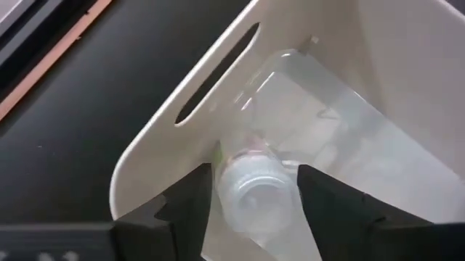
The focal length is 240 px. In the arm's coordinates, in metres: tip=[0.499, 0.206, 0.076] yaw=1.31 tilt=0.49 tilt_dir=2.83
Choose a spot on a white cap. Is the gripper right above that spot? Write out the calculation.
White cap: pixel (253, 197)
Going straight down, the gripper lands at: (256, 173)
Error right in the image ≈ -0.003 m
Error up in the image ≈ -0.010 m
Image right, in the arm's axes = (cos(yaw), sin(yaw)) = (cos(1.31), sin(1.31)) = (0.258, 0.966)
Image up, in the arm's axes = (-sin(yaw), cos(yaw)) = (-0.966, 0.258)
Move = error right · image right + error up · image up = -0.003 · (0.258, 0.966) + (-0.010) · (-0.966, 0.258) = (0.009, -0.005) m
Goal = tip + move = (0.499, 0.206) + (0.009, -0.005) = (0.508, 0.201) m
Distance to move = √(0.009² + (-0.005)²) = 0.010 m
Lined up (within 0.02 m)? 0.010 < 0.02, so yes
